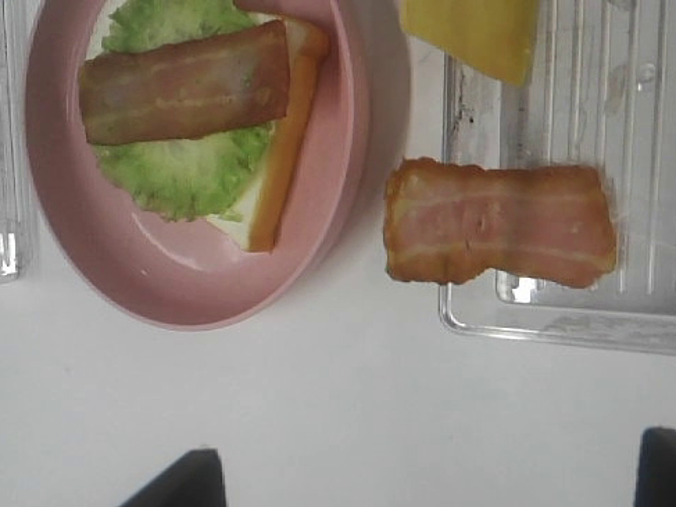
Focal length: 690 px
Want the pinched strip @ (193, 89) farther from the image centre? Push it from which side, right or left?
Right

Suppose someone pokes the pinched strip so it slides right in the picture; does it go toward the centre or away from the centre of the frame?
Toward the centre

